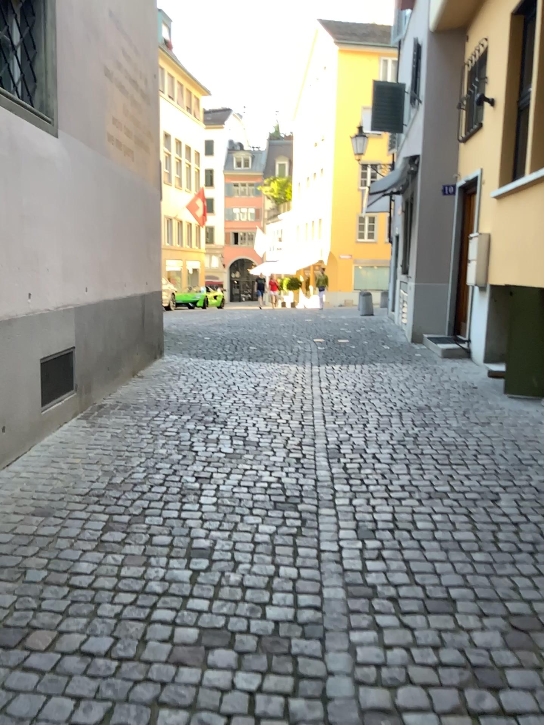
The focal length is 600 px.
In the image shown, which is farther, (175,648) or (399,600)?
(399,600)

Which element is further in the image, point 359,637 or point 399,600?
point 399,600

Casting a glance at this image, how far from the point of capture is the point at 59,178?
421cm

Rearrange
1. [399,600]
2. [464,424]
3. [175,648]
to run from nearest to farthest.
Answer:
1. [175,648]
2. [399,600]
3. [464,424]

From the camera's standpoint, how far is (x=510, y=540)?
2.83 meters

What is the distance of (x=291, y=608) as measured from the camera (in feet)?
7.50

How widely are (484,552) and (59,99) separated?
12.8 feet

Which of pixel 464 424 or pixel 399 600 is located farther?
pixel 464 424

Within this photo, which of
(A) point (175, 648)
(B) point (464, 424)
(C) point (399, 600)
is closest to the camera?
(A) point (175, 648)

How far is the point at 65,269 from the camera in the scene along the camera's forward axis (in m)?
4.40

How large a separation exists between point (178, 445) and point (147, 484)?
83cm

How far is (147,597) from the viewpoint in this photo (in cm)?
230

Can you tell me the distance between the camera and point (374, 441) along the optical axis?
14.7ft

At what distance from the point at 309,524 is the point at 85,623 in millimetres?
1268

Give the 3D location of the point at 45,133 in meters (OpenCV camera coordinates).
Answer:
(-1.47, -1.44, 3.91)

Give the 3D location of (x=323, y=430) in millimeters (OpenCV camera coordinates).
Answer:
(415, 605, 4789)

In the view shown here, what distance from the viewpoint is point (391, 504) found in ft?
10.9

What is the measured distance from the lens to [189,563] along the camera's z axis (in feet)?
8.48

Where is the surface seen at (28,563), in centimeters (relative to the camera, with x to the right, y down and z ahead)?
(-101, 87, 250)

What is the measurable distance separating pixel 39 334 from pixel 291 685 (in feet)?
9.58

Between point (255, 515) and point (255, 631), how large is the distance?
3.35 feet

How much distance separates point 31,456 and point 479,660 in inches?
116

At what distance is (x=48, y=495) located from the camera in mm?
3240
